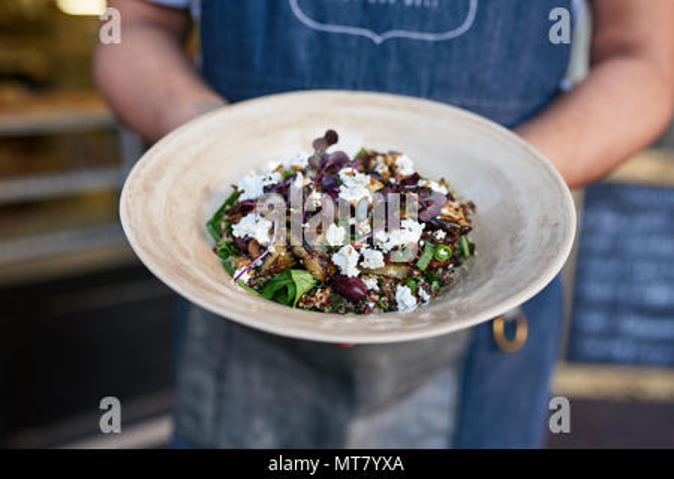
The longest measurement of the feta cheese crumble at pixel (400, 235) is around 1.2 in.
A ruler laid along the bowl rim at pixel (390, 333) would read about 10.0 in.
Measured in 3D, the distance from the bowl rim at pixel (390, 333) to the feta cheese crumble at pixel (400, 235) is 3.8 in.
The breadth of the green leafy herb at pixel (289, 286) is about 0.9 in.
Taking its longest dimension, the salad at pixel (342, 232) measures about 6.7 in.
